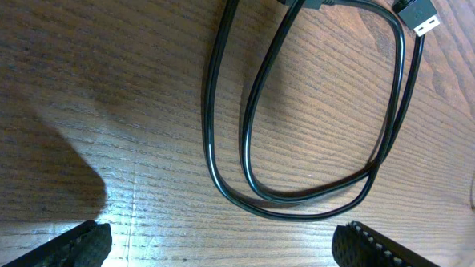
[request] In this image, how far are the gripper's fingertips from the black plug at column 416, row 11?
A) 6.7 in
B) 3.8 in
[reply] A
